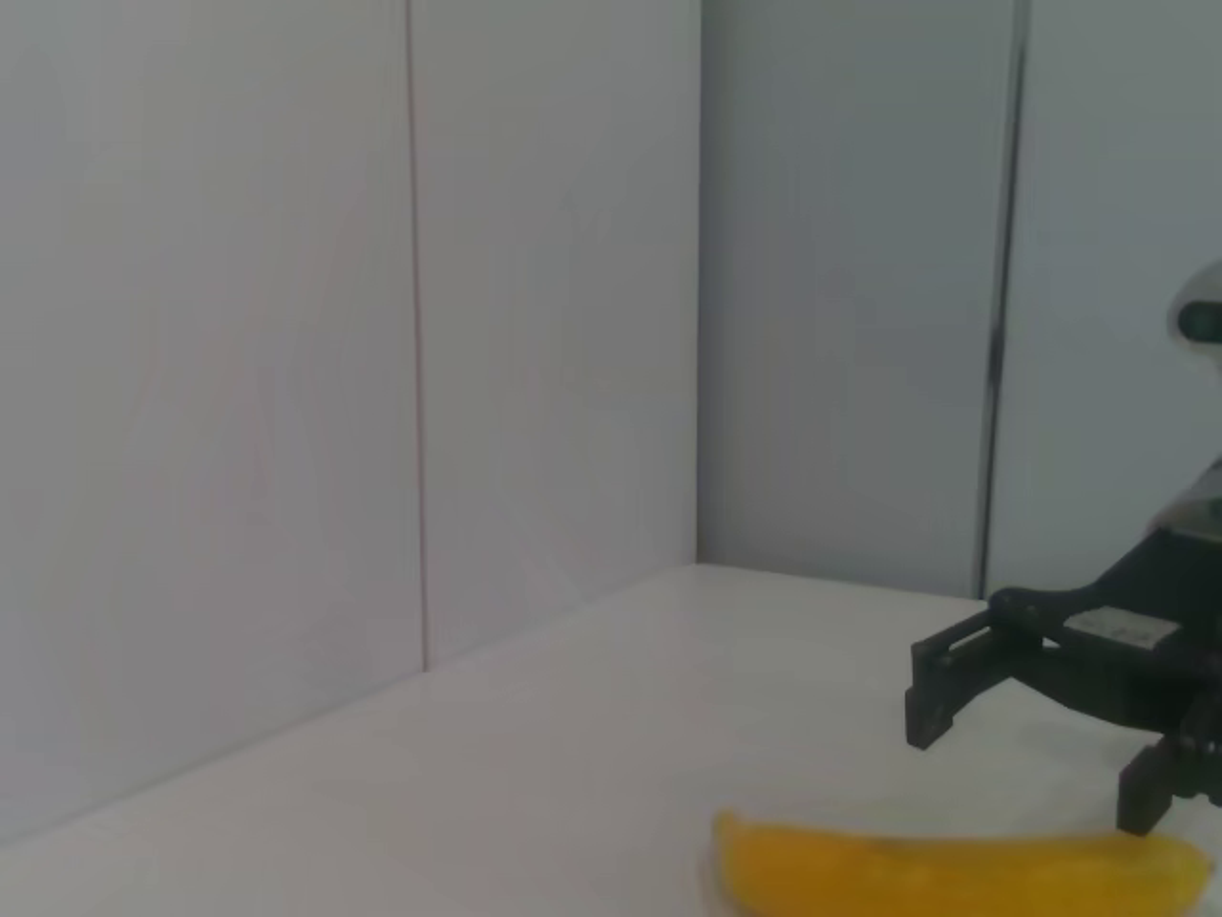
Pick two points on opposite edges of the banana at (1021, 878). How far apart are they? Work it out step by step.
Real size ≈ 18.0 cm
Endpoints: (717, 864), (1203, 887)
Apparent size = √((1203 − 717)² + (887 − 864)²) = 487 px
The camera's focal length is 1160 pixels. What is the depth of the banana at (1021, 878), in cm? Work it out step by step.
Distance = focal length × real size / apparent size = 1160 × 18.0 / 487 = 42.9 cm
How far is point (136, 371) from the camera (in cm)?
53.4
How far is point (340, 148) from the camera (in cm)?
63.7
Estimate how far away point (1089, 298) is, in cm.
89.5
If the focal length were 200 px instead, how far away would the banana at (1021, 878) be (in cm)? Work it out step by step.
Distance = focal length × real size / apparent size = 200 × 18.0 / 487 = 7.4 cm
